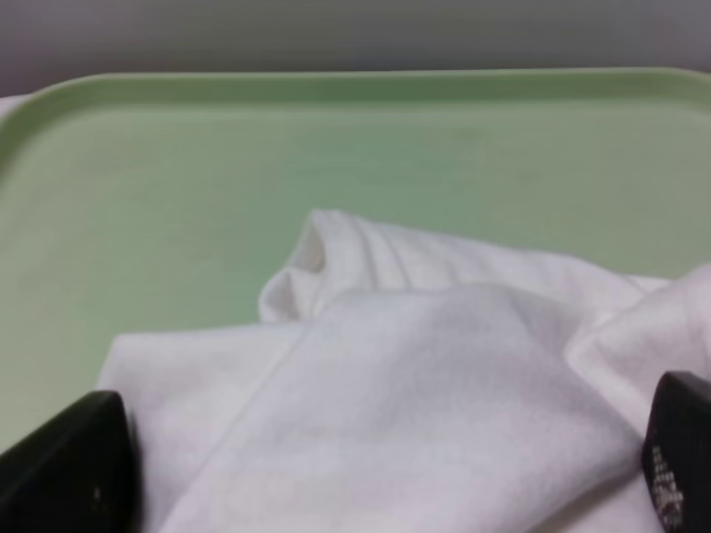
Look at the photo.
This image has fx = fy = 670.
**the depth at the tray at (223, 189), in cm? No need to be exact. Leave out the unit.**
22

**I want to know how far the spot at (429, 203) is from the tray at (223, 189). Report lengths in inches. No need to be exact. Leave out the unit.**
3

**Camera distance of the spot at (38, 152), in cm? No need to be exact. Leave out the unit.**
24

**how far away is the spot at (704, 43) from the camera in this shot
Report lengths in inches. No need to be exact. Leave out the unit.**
11

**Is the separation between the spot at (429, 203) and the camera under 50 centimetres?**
yes

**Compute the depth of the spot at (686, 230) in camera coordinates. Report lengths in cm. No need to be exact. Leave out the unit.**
21

